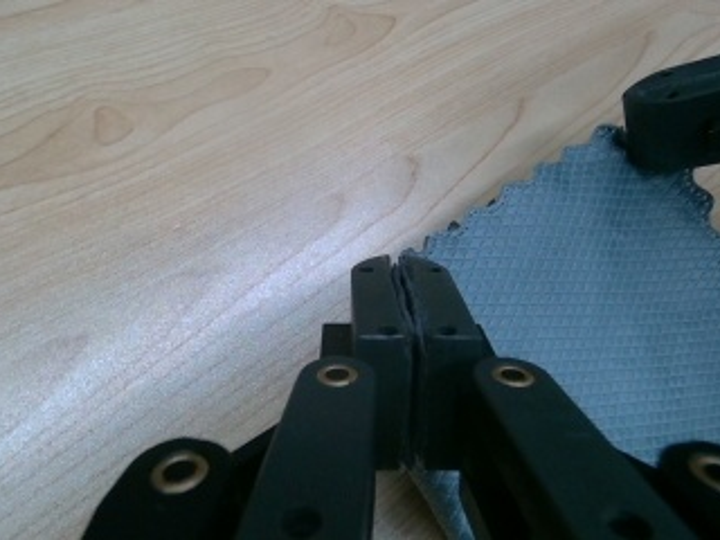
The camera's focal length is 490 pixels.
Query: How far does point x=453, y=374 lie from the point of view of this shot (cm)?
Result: 7.6 centimetres
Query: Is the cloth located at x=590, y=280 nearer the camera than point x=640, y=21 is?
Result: yes
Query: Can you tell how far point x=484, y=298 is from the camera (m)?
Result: 0.126 metres
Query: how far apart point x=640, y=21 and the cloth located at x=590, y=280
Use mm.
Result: 199 millimetres
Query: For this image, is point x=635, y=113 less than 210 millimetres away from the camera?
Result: yes
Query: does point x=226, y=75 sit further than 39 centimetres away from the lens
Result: no
